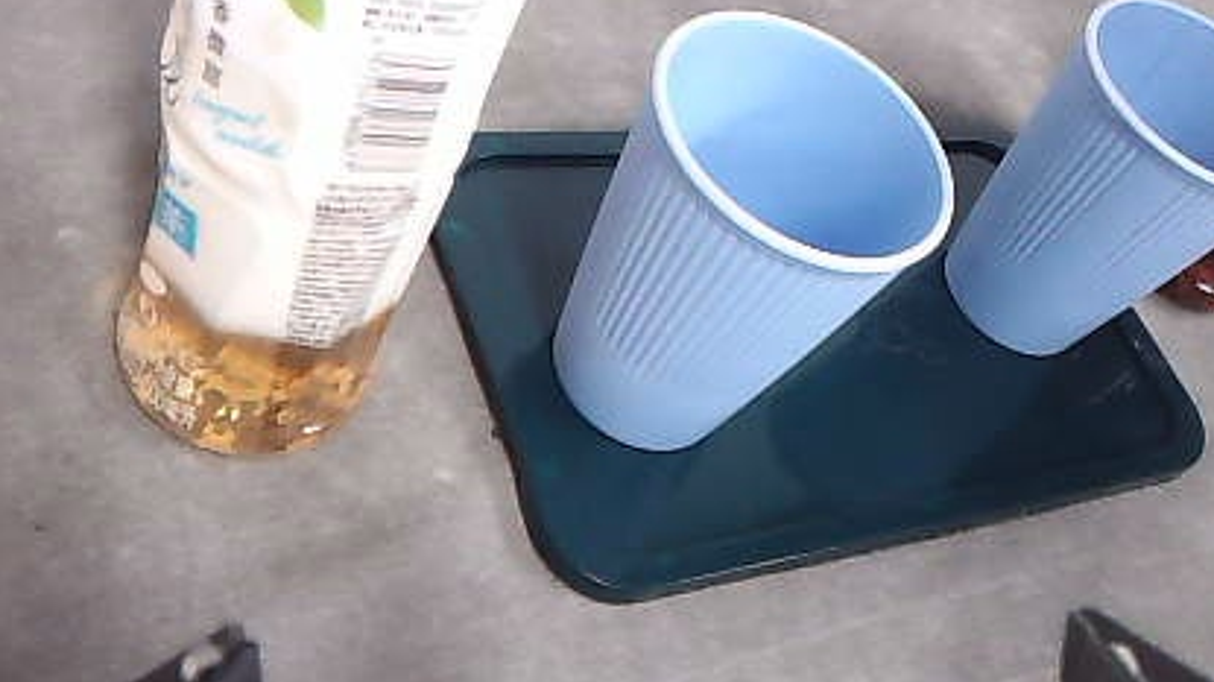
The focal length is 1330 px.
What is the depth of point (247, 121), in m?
0.258
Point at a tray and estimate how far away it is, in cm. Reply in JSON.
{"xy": [879, 466], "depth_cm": 43.7}
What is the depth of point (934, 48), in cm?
59.6
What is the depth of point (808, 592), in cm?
40.1
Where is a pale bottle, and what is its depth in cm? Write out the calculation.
Position in the image: (340, 74)
Endpoints: (170, 7), (499, 64)
Span in pixels = sqrt((499 - 170)**2 + (64 - 7)**2) = 334 px
Real span ~ 6.3 cm
Depth = focal length * real span / span in pixels = 1330 * 6.3 / 334 = 25.1 cm
